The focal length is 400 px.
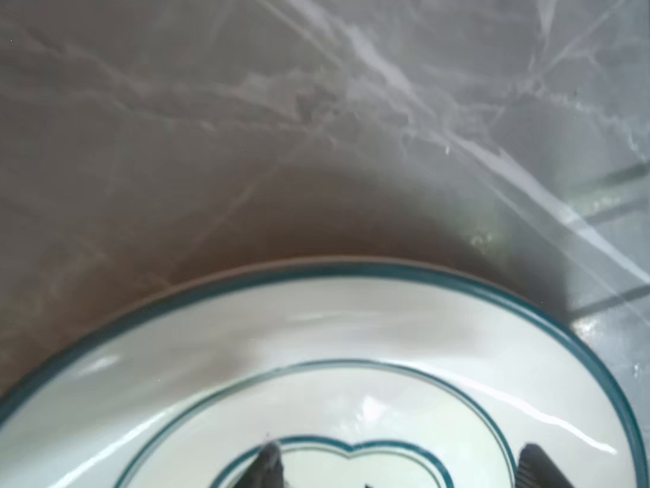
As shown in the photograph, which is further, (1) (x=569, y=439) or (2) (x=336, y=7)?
(1) (x=569, y=439)

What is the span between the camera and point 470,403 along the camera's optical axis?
4.67 inches

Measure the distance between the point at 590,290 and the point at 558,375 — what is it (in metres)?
0.03

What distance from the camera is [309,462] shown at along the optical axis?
0.416 feet

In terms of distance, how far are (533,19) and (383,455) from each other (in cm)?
12.7

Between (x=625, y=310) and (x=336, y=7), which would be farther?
(x=625, y=310)

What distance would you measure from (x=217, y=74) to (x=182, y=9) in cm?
1.4

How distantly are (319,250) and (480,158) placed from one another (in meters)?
0.05

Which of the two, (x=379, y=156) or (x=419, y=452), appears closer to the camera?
(x=379, y=156)

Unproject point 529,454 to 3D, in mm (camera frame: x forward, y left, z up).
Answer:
(82, -46, -44)

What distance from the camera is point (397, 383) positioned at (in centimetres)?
11.7

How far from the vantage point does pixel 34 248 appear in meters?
0.11

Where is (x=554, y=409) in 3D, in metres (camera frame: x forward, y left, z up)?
(0.117, -0.074, -0.050)

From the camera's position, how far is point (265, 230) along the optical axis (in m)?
0.11

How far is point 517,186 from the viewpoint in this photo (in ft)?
0.35

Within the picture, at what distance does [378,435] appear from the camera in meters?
0.12

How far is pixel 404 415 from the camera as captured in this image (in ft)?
0.40

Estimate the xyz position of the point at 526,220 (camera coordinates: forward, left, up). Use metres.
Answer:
(0.108, -0.060, 0.006)

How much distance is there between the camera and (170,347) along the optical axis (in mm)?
107

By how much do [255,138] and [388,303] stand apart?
0.05 meters

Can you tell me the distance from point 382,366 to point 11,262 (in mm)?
94
